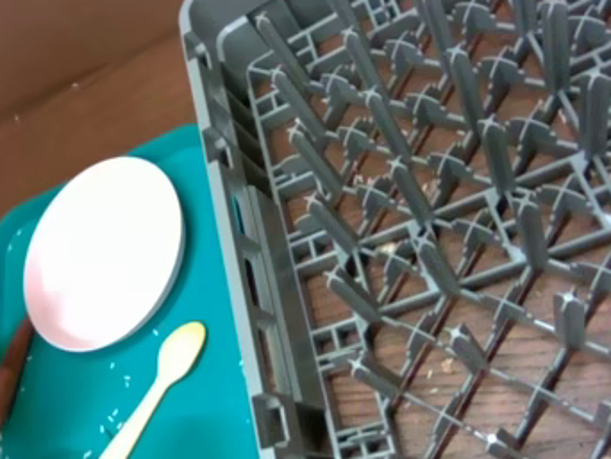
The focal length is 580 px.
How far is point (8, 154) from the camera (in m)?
0.686
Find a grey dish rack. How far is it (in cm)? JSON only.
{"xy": [592, 90], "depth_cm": 29.6}
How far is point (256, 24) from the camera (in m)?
0.464
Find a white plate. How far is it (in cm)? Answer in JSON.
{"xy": [108, 242], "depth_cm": 54.6}
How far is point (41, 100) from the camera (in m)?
0.684
